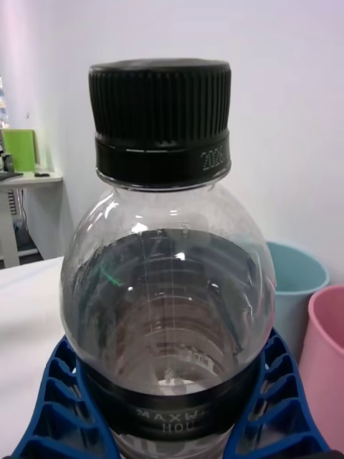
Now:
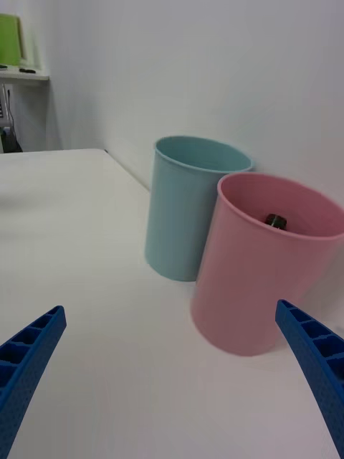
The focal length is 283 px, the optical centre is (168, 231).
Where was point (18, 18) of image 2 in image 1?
[33, 131]
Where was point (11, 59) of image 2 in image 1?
[27, 166]
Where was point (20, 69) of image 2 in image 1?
[35, 175]
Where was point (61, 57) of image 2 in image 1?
[74, 160]
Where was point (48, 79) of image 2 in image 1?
[61, 179]
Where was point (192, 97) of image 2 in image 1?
[228, 192]
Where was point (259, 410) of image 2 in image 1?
out of view
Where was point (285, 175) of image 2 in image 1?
out of view
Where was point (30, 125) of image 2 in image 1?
[43, 221]
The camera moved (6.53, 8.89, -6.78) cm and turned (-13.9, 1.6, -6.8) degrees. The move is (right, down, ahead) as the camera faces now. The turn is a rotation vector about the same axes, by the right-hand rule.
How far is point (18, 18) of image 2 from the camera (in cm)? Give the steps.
In image 1: (33, 131)
Lens distortion: too large to triangulate
Estimated depth ≈ 171.6 cm
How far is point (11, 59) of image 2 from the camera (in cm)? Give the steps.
In image 1: (27, 166)
Lens distortion: small
With the camera's turn undone = (27, 166) rotated by (13.9, -1.6, 6.8) degrees = (16, 67)
Shift in y = 67 - 59 = 8 px, too small to triangulate
Estimated depth ≈ 156.6 cm
